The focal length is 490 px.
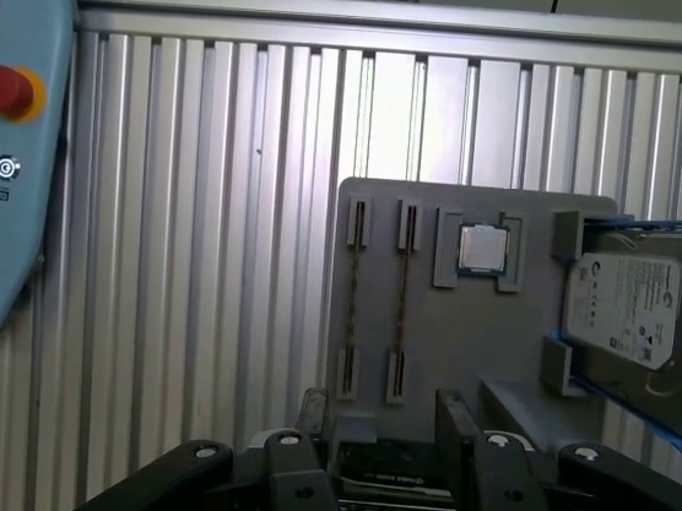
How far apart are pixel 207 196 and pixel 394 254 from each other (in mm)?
146

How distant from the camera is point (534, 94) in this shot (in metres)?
0.357

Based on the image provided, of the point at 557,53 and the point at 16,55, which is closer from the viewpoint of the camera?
the point at 16,55

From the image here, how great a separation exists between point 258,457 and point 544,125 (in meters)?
0.333

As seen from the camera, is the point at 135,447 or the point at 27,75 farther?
the point at 135,447

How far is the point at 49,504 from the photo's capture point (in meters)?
0.376

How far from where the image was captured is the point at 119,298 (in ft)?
1.204

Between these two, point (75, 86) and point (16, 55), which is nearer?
point (16, 55)

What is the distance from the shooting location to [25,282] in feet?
1.112

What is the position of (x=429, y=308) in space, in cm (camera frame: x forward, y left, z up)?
(35.8, -6.6, -3.9)

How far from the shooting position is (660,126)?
1.170ft

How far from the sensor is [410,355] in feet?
1.182

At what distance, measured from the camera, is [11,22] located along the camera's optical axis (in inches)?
12.66

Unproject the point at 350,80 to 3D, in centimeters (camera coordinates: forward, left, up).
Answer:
(35.9, -0.7, 13.0)

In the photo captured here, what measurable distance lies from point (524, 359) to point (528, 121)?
0.178m

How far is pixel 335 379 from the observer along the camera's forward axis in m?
0.357

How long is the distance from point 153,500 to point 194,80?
33.5cm

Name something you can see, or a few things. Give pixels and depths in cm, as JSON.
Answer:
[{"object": "silver hard drive", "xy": [643, 308], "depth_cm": 26.2}, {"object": "pale blue control pendant", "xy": [11, 199], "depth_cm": 32.7}]
